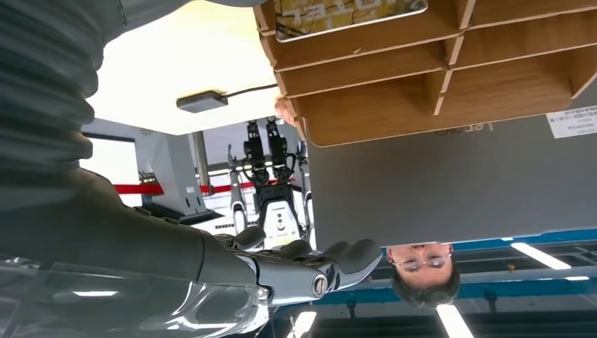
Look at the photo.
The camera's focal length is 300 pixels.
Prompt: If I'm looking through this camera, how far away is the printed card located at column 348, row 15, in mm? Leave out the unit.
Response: 108

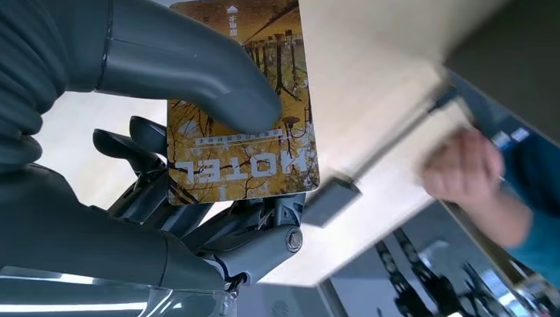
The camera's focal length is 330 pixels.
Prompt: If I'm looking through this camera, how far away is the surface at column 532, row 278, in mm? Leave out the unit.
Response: 1975

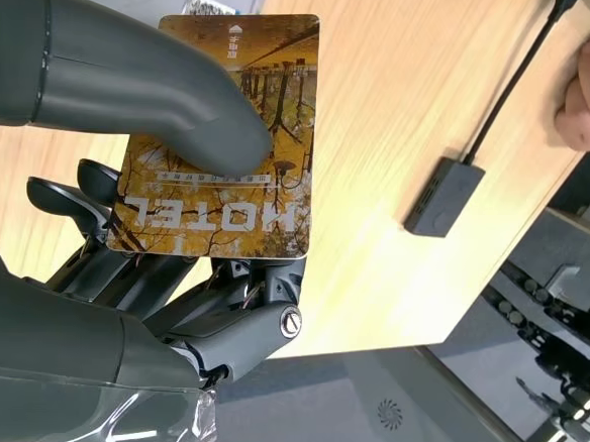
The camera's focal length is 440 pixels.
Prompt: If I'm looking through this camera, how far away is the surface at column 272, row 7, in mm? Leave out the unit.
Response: 219

